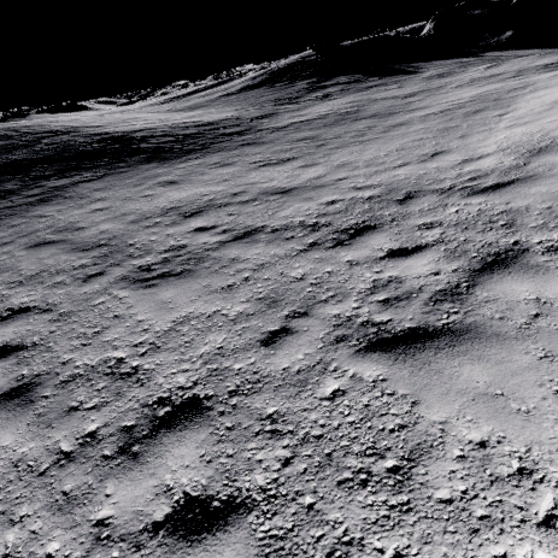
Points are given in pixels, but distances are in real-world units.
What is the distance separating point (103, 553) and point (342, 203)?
6459 mm

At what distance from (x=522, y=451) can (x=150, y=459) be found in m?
2.79

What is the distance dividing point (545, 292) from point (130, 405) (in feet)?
14.2

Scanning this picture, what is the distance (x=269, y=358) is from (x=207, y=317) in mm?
1251

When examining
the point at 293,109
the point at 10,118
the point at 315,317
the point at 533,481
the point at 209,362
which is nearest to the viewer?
the point at 533,481

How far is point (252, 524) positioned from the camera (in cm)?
271

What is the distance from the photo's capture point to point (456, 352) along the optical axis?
3.65m

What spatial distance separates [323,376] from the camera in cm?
378

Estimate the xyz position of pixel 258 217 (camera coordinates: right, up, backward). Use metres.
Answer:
(-0.44, 1.29, -7.89)

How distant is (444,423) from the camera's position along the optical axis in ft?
10.0

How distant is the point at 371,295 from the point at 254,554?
2.99 metres

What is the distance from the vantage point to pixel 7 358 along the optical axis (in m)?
5.04

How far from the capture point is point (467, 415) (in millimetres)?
3068

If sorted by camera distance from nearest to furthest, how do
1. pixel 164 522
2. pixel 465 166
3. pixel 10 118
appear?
pixel 164 522, pixel 465 166, pixel 10 118

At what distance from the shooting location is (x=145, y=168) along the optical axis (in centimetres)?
1350

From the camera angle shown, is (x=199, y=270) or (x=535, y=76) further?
(x=535, y=76)

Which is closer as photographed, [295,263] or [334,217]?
[295,263]

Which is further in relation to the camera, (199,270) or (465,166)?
(465,166)

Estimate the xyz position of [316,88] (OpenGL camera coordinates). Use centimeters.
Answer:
(235, 1226, -2410)

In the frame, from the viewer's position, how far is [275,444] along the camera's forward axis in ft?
10.6

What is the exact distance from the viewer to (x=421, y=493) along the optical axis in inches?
104

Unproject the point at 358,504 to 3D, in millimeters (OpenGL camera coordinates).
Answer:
(510, -1465, -2677)

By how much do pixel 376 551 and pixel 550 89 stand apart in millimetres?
13696
